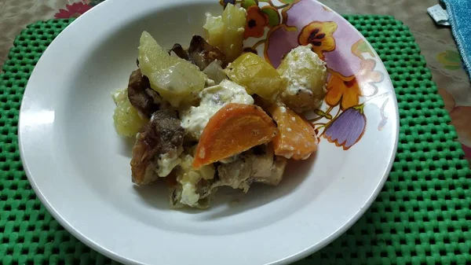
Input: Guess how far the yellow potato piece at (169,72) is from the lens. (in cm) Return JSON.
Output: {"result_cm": 38}
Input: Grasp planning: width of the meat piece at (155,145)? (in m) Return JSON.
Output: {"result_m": 0.03}
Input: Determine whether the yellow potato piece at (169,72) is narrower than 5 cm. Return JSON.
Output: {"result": true}
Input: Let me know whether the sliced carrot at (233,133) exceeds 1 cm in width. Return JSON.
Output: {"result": true}
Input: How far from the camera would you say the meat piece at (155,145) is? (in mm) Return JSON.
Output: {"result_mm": 374}
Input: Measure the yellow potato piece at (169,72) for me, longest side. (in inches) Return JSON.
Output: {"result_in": 2}
